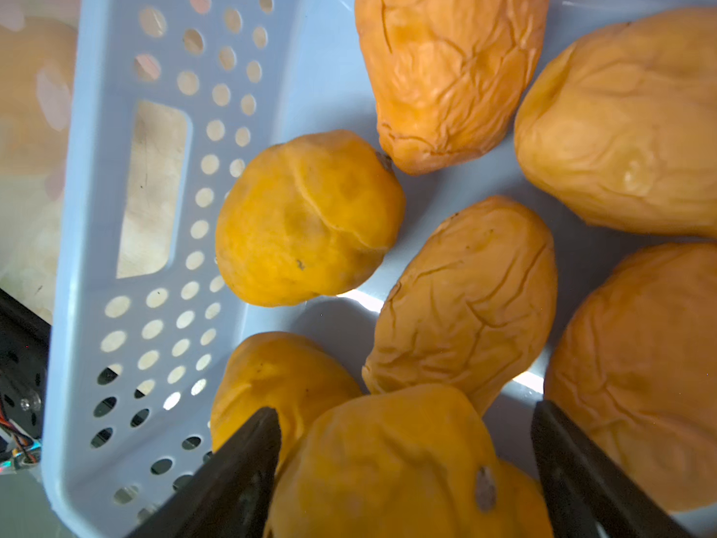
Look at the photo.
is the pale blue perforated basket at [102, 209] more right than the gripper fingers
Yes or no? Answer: No.
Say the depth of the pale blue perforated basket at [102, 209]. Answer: Somewhere near 4.7 inches.
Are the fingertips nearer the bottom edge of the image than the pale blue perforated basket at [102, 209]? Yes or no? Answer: Yes.
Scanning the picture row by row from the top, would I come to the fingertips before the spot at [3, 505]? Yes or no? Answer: Yes.
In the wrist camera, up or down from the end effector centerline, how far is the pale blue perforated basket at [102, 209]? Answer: Shift 1.7 inches up to line up.
